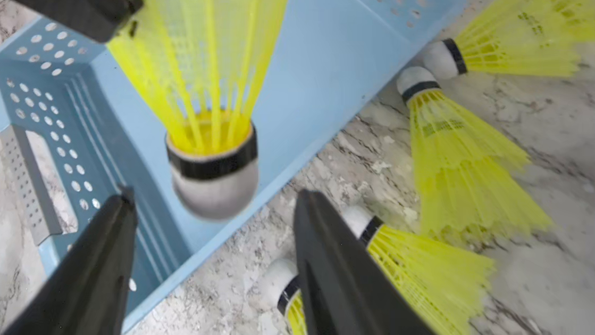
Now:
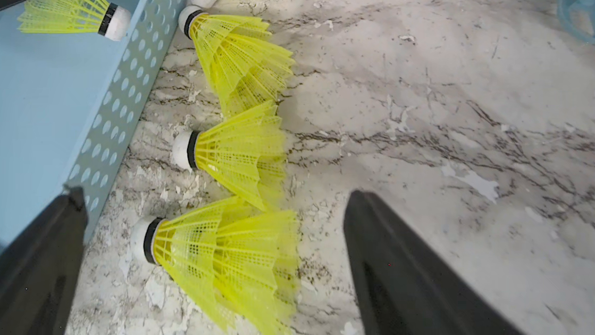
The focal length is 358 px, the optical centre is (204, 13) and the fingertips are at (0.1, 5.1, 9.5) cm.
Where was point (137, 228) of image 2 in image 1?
[276, 266]
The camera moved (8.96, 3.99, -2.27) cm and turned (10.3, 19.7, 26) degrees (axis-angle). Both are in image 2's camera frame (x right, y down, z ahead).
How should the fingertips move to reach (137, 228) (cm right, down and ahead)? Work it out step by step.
Same point in image 1: (276, 266)
Lens distortion: small
With the camera's turn undone = (276, 266) rotated by (-10.3, -19.7, -26) degrees = (284, 316)
Parallax in x = 284 - 137 = 147 px
Pixels from centre = 284 - 204 = 80 px
Depth = (focal length * move right - pixels from centre * move ahead) / parallax = (358 * 8.96 - 80 * (-2.27)) / 147 = (3207.68 - (-181.6)) / 147 = 3389.28 / 147 = 23.1 cm
Right of the camera ≈ -4.4 cm
Down from the camera ≈ 12.9 cm
From the fingertips = (right, down, depth) - fingertips = (-4.4, 12.9, 23.1) - (0.1, 5.1, 9.5) = (-4.5, 7.8, 13.6) cm
Between the fingers? no
